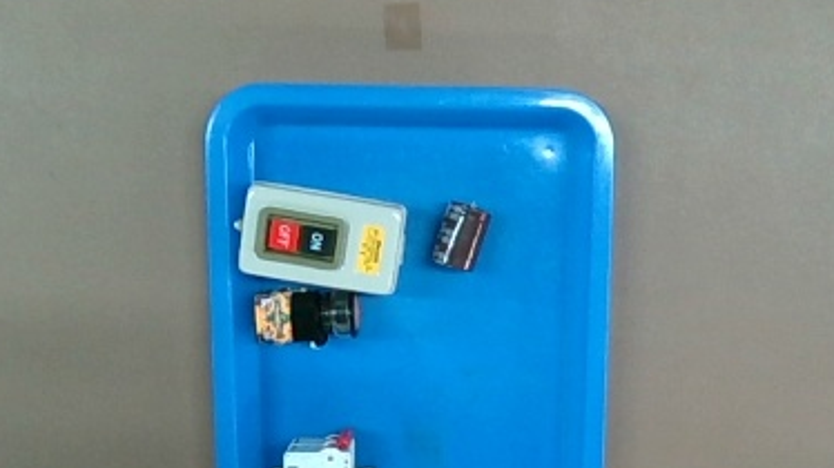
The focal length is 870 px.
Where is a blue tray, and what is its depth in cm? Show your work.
Location: (467, 388)
Opposite edges: (212, 330), (607, 330)
Apparent size = 607 - 212 = 395 px
True size ≈ 26.2 cm
Distance = focal length · true size / apparent size = 870 · 26.2 / 395 = 57.7 cm
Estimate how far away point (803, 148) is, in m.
0.601
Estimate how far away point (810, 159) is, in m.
0.603
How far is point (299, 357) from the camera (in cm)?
60.6
